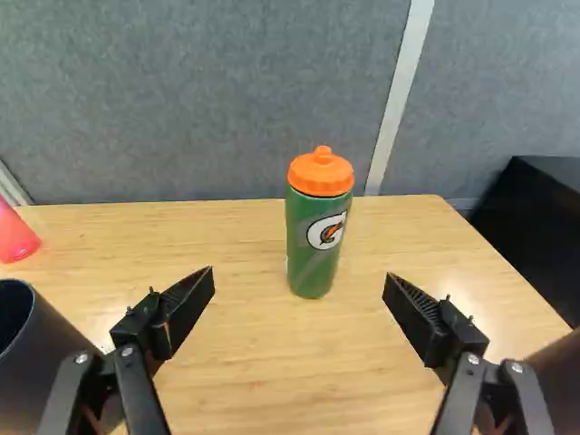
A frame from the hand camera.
Find the distance between the green bottle seen at (314,240) and the camera. [m] Answer in JSON.
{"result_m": 0.248}
Compare the depth of the wooden table seen at (272,363) and the spot at pixel (409,130); which is closer to the camera? Answer in JSON.
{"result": "wooden table seen at (272,363)"}
Which is closer to the camera if you compare the spot at pixel (166,23) and the spot at pixel (134,184)? Answer in JSON.
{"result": "spot at pixel (166,23)"}
What's the depth of the spot at pixel (326,19) in this frame, in m? Answer in JSON.
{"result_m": 0.354}
What's the spatial distance between the wooden table seen at (272,363) and the green bottle seen at (314,240), in m? Answer in JSON.
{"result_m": 0.163}
Depth of the spot at pixel (187,265) from the viewer, in m? Answer in JSON.
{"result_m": 0.372}
Calculate the distance from the spot at pixel (187,265) to the spot at pixel (174,70). [m] Answer in JSON.
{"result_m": 0.348}
camera to the spot at pixel (482,317) distance pls
[m] Answer in JSON.
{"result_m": 0.317}
